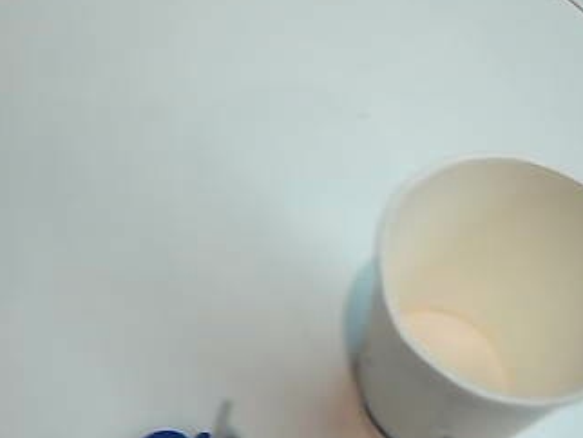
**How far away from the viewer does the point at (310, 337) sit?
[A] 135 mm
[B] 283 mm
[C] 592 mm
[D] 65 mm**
B

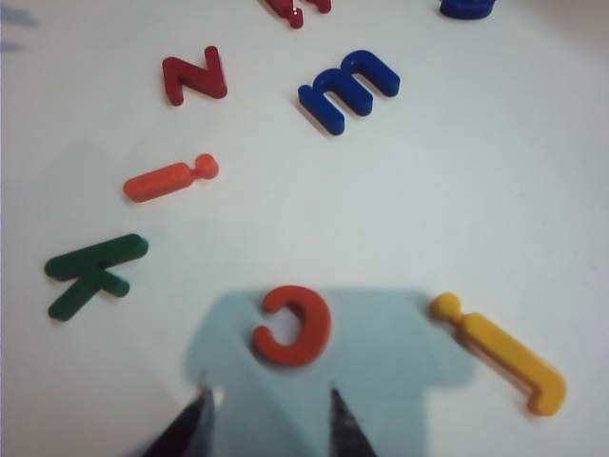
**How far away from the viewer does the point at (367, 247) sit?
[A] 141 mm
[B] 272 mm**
A

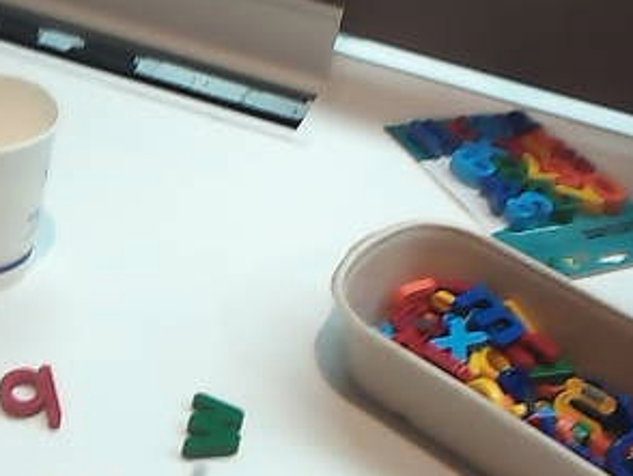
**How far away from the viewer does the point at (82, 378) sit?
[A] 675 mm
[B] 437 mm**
B

